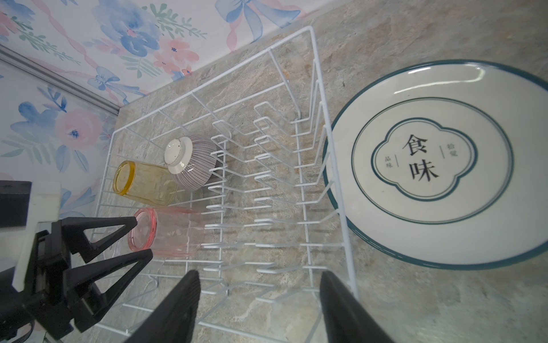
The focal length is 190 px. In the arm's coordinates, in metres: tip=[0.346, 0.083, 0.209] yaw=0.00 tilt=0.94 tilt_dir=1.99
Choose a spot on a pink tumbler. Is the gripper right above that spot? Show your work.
Pink tumbler: pixel (168, 231)
Spot straight below the gripper: (329, 259)
Error right in the image ≈ -0.221 m
Error up in the image ≈ 0.039 m
Image right, in the arm's axes = (cos(yaw), sin(yaw)) = (cos(0.00), sin(0.00)) = (1.000, 0.000)
Image up, in the arm's axes = (-sin(yaw), cos(yaw)) = (0.000, 1.000)
Move = error right · image right + error up · image up = -0.221 · (1.000, 0.000) + 0.039 · (0.000, 1.000) = (-0.221, 0.039) m
Goal = tip + move = (0.346, 0.083) + (-0.221, 0.039) = (0.125, 0.122) m
Length of the move = √((-0.221)² + 0.039²) = 0.224 m
Lined up (within 0.02 m)? 0.224 ≥ 0.02, so no
